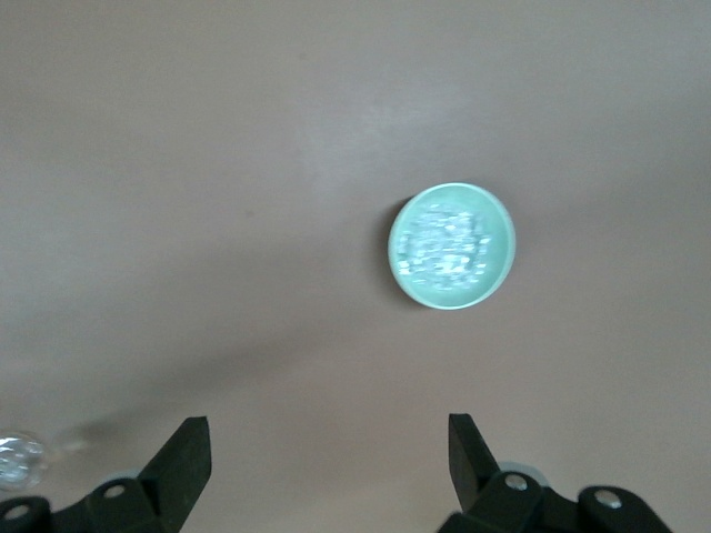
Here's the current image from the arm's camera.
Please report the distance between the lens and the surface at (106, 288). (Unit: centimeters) About 46.9 centimetres
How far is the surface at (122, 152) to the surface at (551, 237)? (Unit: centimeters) About 49.8 centimetres
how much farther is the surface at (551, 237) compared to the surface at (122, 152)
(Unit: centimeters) About 7.5 centimetres
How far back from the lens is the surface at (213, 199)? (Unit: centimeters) About 46.9 centimetres
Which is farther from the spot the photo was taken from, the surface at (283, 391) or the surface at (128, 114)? The surface at (283, 391)
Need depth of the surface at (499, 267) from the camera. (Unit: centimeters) About 47.6 centimetres
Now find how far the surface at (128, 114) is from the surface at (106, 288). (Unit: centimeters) About 18.7 centimetres
